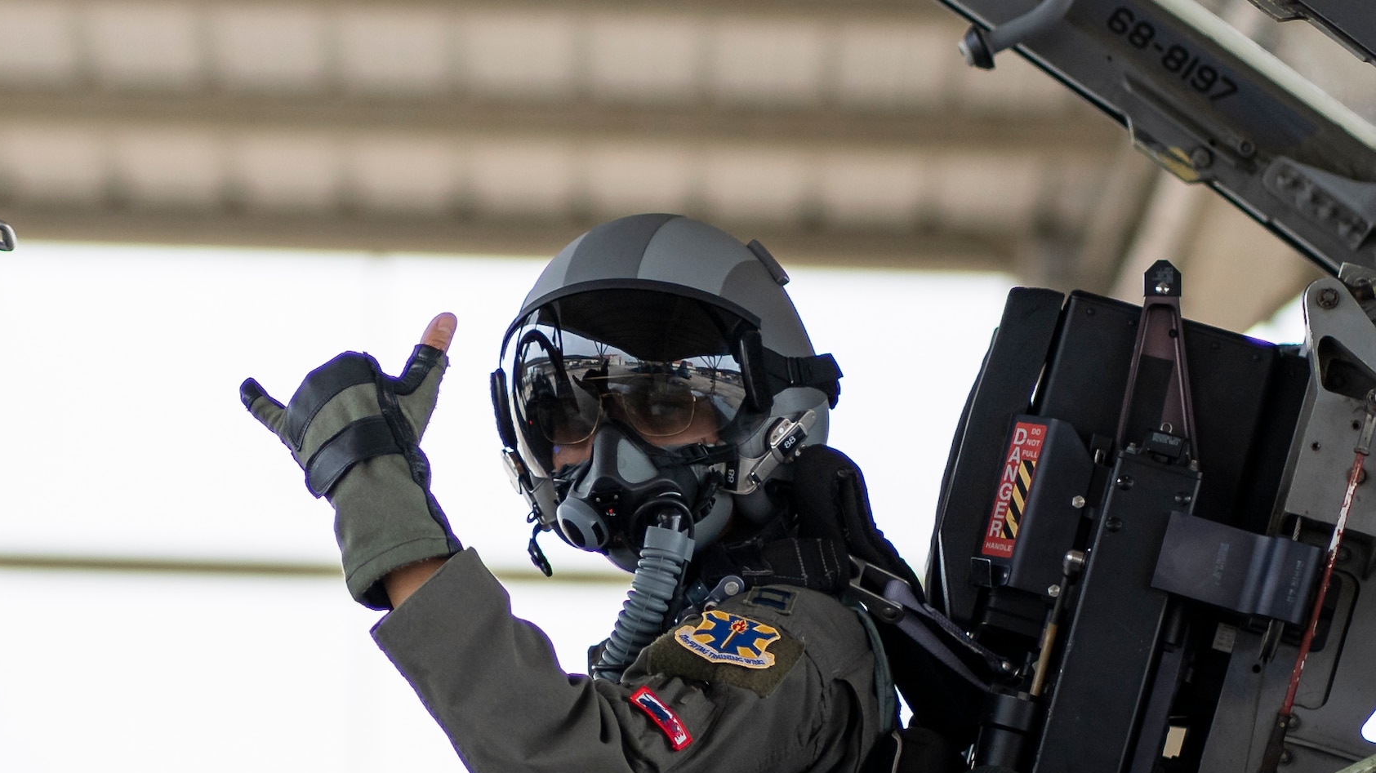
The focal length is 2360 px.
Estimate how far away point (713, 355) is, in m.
2.275
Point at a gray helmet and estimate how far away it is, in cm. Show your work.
Position in the image: (651, 381)
Opposite edges: (530, 518), (772, 257)
Size in the image = √((772 − 530)² + (518 − 257)²) = 356 px
Actual size ≈ 34.4 cm
Depth = focal length × actual size / size in the image = 2360 × 34.4 / 356 = 228.0 cm
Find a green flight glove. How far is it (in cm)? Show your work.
Position in the image: (365, 459)
Opposite edges: (339, 355), (388, 606)
Size in the image = √((388 − 339)² + (606 − 355)²) = 256 px
Actual size ≈ 21.1 cm
Depth = focal length × actual size / size in the image = 2360 × 21.1 / 256 = 194.5 cm
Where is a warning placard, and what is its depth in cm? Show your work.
Position in the image: (1013, 489)
Opposite edges: (995, 556), (1033, 422)
Size in the image = √((1033 − 995)² + (556 − 422)²) = 139 px
Actual size ≈ 13.0 cm
Depth = focal length × actual size / size in the image = 2360 × 13.0 / 139 = 220.7 cm
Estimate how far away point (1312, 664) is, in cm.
205.4
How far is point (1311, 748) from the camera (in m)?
2.034
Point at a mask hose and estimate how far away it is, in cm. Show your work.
Position in the image: (647, 595)
Opposite edges: (610, 680), (682, 515)
Size in the image = √((682 − 610)² + (680 − 515)²) = 180 px
Actual size ≈ 16.9 cm
Depth = focal length × actual size / size in the image = 2360 × 16.9 / 180 = 221.6 cm
